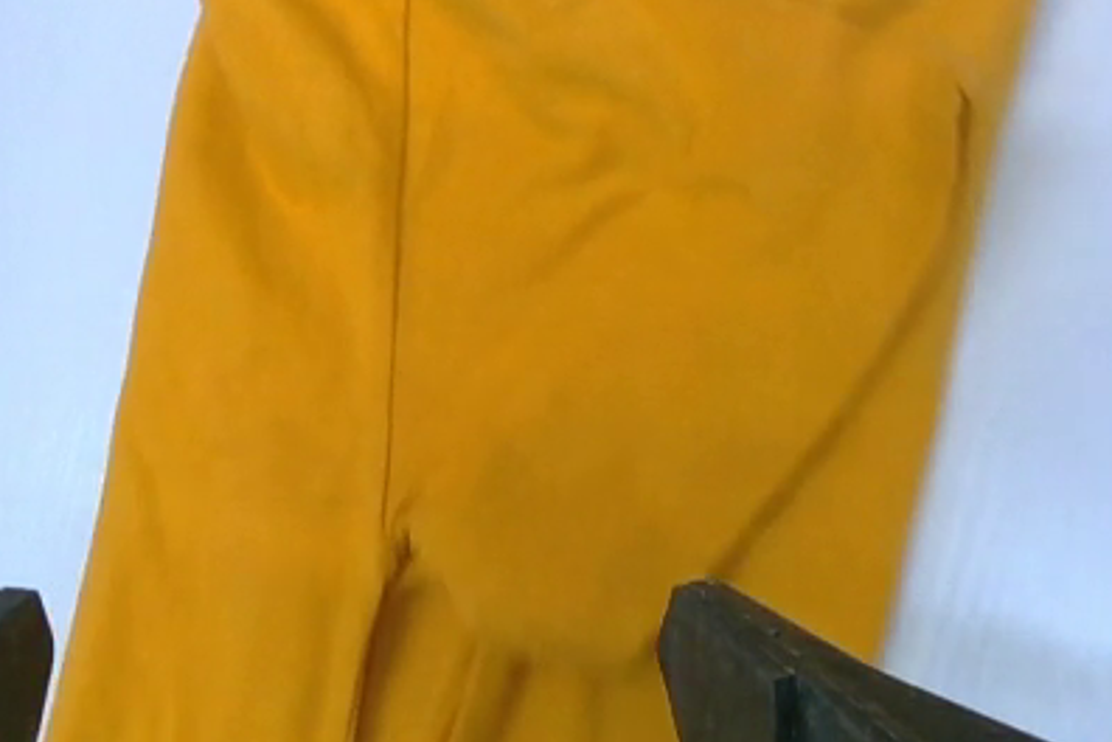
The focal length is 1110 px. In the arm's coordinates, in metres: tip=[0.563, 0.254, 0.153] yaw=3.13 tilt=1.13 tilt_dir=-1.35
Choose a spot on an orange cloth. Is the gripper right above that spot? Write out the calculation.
Orange cloth: pixel (588, 122)
Spot straight below the gripper: (600, 643)
Offset right in the image ≈ 0.006 m
Offset up in the image ≈ 0.125 m
Image right, in the arm's axes = (cos(yaw), sin(yaw)) = (cos(3.13), sin(3.13)) = (-1.000, 0.012)
Image up, in the arm's axes = (-sin(yaw), cos(yaw)) = (-0.012, -1.000)
Move = offset right × image right + offset up × image up = 0.006 × (-1.000, 0.012) + 0.125 × (-0.012, -1.000) = (-0.007, -0.125) m
Target = tip + move = (0.563, 0.254) + (-0.007, -0.125) = (0.556, 0.129) m
Distance to move = √((-0.007)² + (-0.125)²) = 0.125 m
Lined up (within 0.02 m)? 0.125 ≥ 0.02, so no
